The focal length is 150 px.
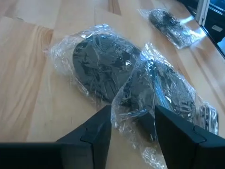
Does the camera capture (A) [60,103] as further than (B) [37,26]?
No

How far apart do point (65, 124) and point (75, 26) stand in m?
0.118

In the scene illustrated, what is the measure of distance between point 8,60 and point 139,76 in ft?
0.337

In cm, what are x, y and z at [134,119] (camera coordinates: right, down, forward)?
(1.7, 2.6, 11.4)

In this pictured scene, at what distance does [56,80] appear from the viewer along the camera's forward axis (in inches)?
4.94

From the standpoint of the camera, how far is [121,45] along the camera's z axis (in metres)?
0.163

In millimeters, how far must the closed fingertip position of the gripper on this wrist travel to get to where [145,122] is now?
13

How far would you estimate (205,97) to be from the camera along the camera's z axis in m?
0.190

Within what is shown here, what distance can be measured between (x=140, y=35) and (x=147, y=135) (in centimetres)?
15.5

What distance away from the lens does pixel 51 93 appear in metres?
0.117

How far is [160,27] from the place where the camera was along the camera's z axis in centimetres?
25.5

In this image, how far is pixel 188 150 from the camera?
6.2 centimetres

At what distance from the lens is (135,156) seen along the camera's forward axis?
11.1 centimetres

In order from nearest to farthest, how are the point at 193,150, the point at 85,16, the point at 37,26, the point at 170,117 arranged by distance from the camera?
the point at 193,150, the point at 170,117, the point at 37,26, the point at 85,16

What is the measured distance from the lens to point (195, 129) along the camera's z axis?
0.067 m

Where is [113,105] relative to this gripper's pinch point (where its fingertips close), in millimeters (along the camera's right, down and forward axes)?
(-16, -4, 10)

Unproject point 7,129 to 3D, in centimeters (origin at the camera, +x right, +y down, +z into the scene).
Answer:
(-6.2, 2.7, 9.3)

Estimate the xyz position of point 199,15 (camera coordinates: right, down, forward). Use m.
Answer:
(0.225, -0.179, 0.380)

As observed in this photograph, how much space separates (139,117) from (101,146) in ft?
0.166

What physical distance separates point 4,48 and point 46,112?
6.5 centimetres

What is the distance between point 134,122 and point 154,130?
1.6 cm

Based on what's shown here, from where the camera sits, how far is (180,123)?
0.074 m

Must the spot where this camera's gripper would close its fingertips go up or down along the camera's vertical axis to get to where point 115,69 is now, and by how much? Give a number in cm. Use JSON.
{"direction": "up", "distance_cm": 3.4}

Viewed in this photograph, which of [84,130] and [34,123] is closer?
[84,130]

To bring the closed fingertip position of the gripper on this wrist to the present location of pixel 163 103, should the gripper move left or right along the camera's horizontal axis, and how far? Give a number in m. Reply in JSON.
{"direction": "right", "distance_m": 0.023}

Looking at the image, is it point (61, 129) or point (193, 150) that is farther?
point (61, 129)

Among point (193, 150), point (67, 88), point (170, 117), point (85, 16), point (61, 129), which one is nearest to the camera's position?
point (193, 150)
